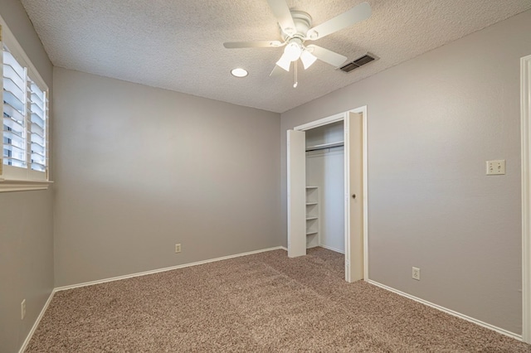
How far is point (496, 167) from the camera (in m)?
1.865
